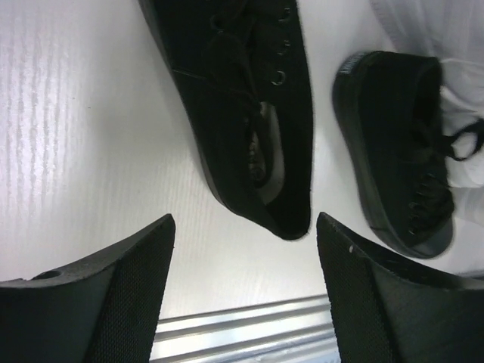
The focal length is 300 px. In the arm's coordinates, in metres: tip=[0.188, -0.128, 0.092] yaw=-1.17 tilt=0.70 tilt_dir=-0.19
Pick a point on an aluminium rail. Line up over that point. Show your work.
Aluminium rail: pixel (242, 333)
Going straight down, the gripper lands at: (195, 174)
Gap right in the picture ≈ 0.040 m
Gap up in the picture ≈ -0.174 m
Picture right, in the arm's axes = (cos(yaw), sin(yaw)) = (cos(-1.17), sin(-1.17)) = (0.390, -0.921)
Picture up, in the arm's axes = (-sin(yaw), cos(yaw)) = (0.921, 0.390)
Move = gap right × picture right + gap up × picture up = 0.040 × (0.390, -0.921) + (-0.174) × (0.921, 0.390) = (-0.145, -0.105) m
New position = tip + move = (0.188, -0.128) + (-0.145, -0.105) = (0.043, -0.233) m
Length of the move = √((-0.145)² + (-0.105)²) = 0.179 m
Already lined up (within 0.02 m)? 0.179 ≥ 0.02, so no
